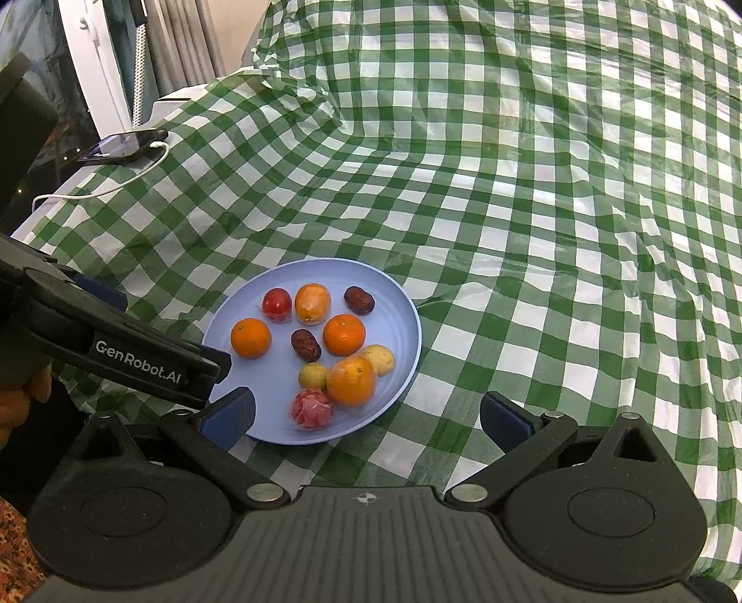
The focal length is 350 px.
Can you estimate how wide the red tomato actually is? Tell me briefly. roughly 3.1cm
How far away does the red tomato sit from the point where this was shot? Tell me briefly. The camera is 32.8cm from the red tomato.
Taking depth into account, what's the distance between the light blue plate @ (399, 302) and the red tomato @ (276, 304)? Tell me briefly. Estimated: 11.8cm.
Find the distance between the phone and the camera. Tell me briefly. The depth is 34.4cm.
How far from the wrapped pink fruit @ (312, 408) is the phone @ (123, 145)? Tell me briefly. Estimated: 42.6cm.
